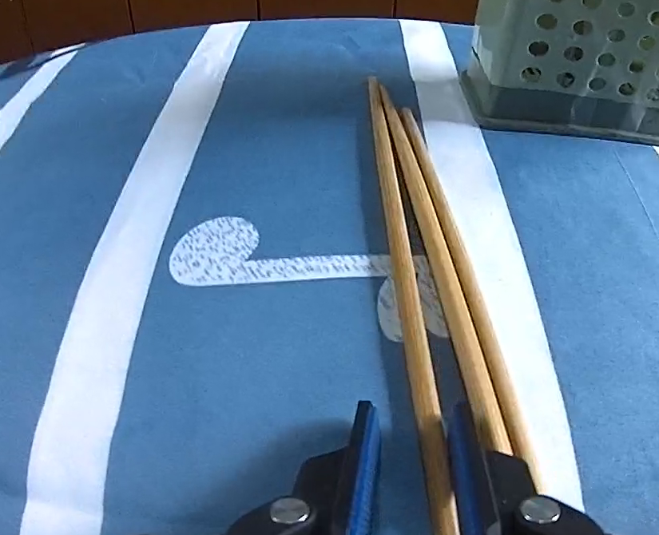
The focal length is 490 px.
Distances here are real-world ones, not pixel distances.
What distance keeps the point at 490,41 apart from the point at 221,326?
0.569 feet

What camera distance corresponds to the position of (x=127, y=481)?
118mm

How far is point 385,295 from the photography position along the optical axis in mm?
157

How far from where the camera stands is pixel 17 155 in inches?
8.87

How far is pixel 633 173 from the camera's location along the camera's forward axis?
0.204 metres

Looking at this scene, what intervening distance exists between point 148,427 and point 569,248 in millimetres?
158

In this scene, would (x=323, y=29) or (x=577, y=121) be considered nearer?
(x=577, y=121)

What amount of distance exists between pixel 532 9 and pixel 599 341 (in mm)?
140

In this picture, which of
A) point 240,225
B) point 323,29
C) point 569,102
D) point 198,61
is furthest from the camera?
point 323,29

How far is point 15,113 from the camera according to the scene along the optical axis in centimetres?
25.7

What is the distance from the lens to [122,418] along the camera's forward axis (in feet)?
0.429

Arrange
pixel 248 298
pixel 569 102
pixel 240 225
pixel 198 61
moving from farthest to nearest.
pixel 198 61, pixel 569 102, pixel 240 225, pixel 248 298

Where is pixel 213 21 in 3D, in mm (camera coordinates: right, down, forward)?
(-354, -696, 1255)

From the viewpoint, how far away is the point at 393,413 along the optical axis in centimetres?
13.0

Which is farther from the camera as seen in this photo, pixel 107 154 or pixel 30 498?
pixel 107 154

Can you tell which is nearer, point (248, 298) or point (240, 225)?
point (248, 298)

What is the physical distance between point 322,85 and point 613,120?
0.154 metres

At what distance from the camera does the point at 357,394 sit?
0.135 meters

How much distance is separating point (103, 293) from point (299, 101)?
5.35 inches

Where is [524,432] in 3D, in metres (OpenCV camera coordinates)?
(0.052, 0.045, 0.121)

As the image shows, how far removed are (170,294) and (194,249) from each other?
0.81 inches

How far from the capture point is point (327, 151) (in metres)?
0.209

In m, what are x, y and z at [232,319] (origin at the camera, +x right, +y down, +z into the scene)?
(-0.031, 0.016, 0.153)
